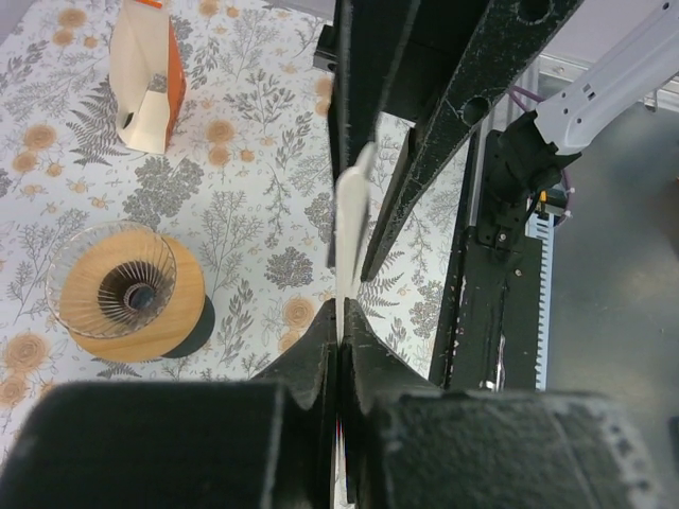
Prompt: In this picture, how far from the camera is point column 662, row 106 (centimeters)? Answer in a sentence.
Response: Point column 662, row 106 lies at roughly 73.2 centimeters from the camera.

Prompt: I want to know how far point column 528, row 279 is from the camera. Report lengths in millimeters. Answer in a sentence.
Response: Relative to the camera, point column 528, row 279 sits at a depth of 580 millimeters.

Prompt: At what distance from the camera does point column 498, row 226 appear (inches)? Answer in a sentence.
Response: The range from the camera to point column 498, row 226 is 23.3 inches.

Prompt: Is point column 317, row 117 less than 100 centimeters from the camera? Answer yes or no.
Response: Yes.

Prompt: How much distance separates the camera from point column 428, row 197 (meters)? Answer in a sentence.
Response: The range from the camera to point column 428, row 197 is 0.608 meters.

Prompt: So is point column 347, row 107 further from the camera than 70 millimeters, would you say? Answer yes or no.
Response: Yes.

